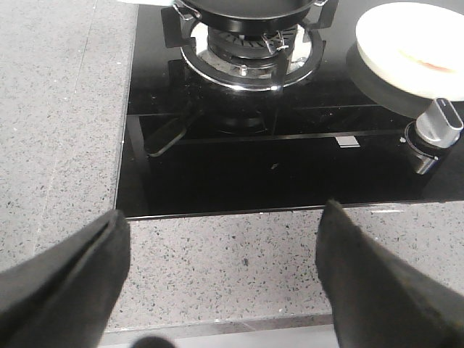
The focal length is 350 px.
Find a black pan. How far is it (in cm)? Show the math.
Position in the image: (245, 17)
Endpoints: (197, 17), (304, 17)
Size in pixels = 304 - 197 = 107 px
True size ≈ 10.9 cm
Depth = focal length · true size / size in pixels = 350 · 10.9 / 107 = 35.7 cm
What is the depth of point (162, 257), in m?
0.289
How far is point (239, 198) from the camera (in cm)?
32.3
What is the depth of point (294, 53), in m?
0.441
